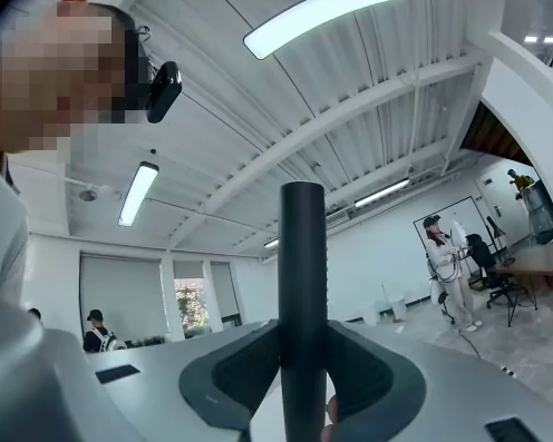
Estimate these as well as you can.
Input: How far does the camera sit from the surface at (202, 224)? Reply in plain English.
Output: From the lens, the surface at (202, 224) is about 299.0cm away.
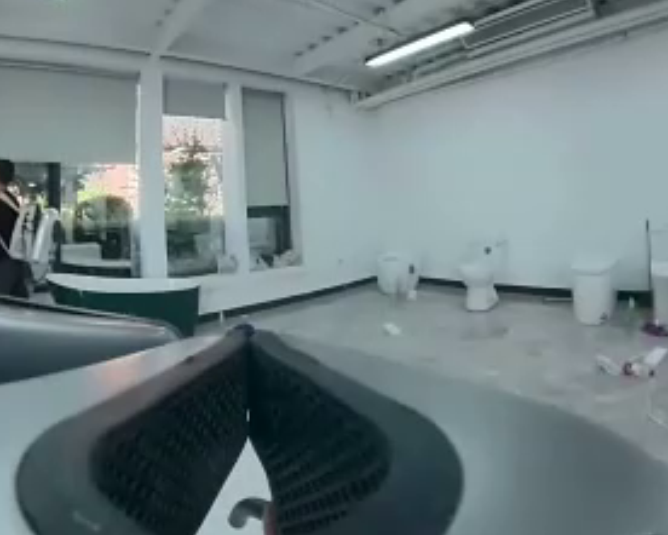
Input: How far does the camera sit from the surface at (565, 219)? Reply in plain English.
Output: From the lens, the surface at (565, 219) is about 342.0cm away.
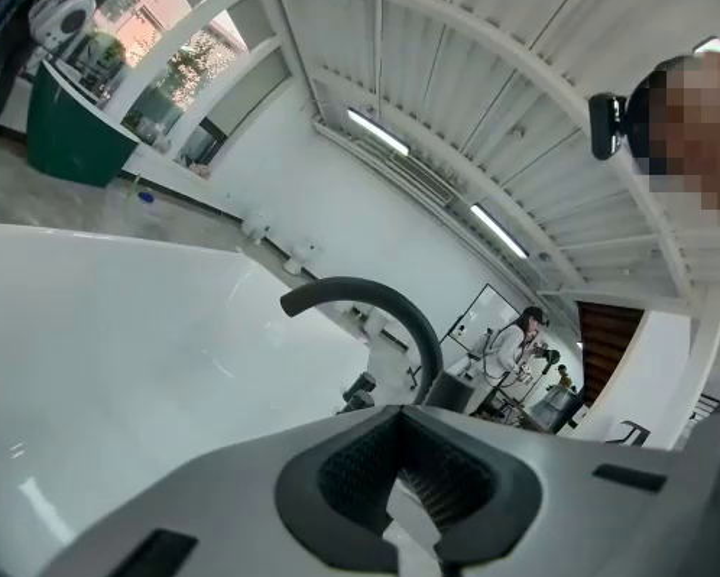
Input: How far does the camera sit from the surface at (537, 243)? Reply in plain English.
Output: From the lens, the surface at (537, 243) is about 246.1cm away.
